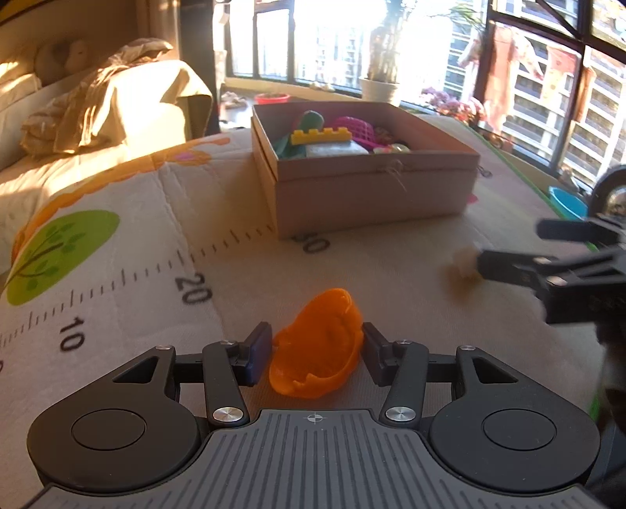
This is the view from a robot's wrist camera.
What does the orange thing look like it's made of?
It looks like it's made of plastic.

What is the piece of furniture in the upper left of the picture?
A bed with rumpled bedding

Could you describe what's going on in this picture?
A gripper is closing around or holding a small orange object above a pale mat printed with numbers, ruler marks and a green leafy shape. Farther back there is an open box of colourful items, and another dark gripper reaches in from the right. The room is sunlit, with a bed on the left and large windows looking out on tall buildings.

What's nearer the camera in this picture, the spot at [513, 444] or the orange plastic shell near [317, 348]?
The closer one is the spot at [513, 444].

